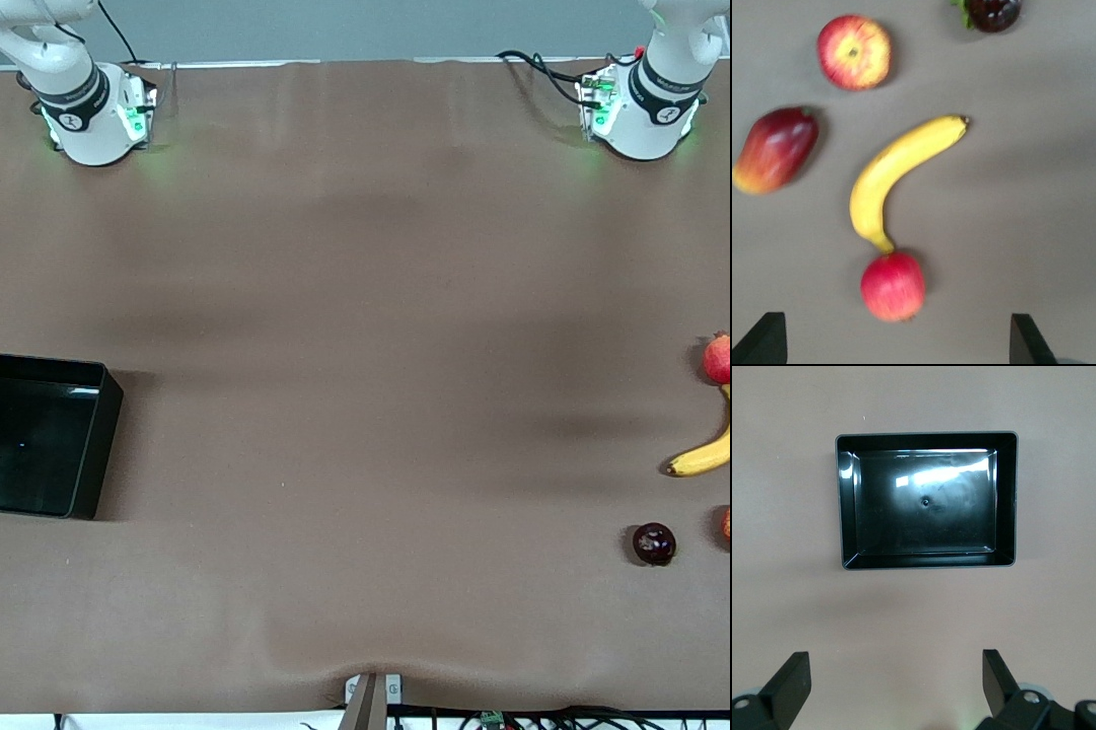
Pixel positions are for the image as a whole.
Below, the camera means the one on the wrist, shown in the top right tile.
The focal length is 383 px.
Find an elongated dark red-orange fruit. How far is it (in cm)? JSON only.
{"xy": [774, 149], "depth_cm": 41.0}
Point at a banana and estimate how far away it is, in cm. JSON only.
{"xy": [894, 172], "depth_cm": 42.9}
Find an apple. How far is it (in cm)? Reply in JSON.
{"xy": [853, 52], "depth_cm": 36.9}
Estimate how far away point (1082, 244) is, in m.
0.48
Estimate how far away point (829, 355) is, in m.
0.54
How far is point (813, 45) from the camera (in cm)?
42.9
